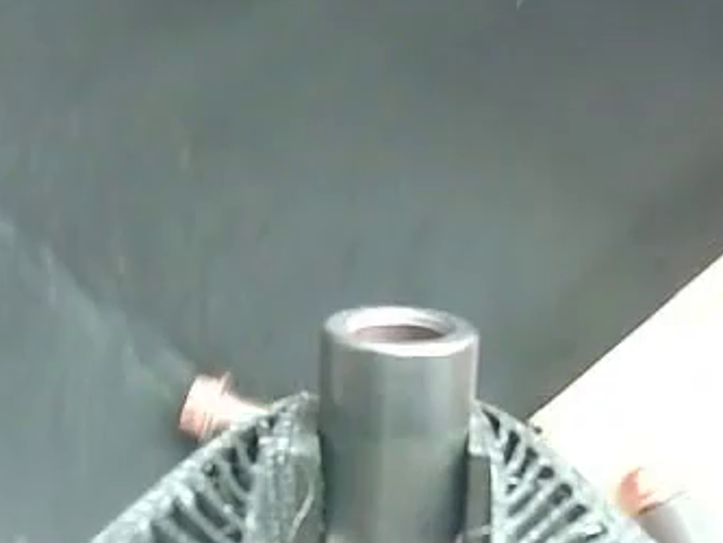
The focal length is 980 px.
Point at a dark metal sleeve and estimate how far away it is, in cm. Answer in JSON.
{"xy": [396, 511], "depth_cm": 12.2}
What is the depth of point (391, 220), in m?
0.33
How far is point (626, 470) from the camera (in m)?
0.30
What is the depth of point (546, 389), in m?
0.31
